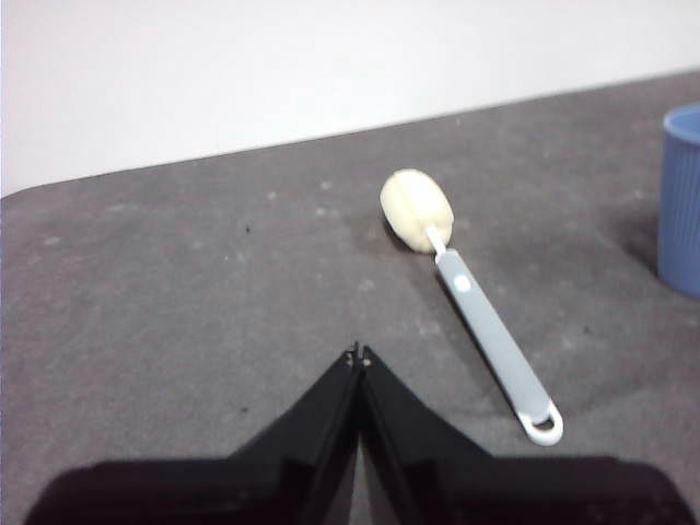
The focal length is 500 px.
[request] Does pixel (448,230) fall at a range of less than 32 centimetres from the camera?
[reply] No
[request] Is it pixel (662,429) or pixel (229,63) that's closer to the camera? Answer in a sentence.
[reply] Of pixel (662,429) and pixel (229,63), the lower depth value goes to pixel (662,429).
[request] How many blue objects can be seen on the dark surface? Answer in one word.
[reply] one
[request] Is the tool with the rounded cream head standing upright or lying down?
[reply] lying down
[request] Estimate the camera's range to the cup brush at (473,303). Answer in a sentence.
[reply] The camera sees the cup brush at (473,303) at a depth of 32.9 centimetres.
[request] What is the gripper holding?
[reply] nothing
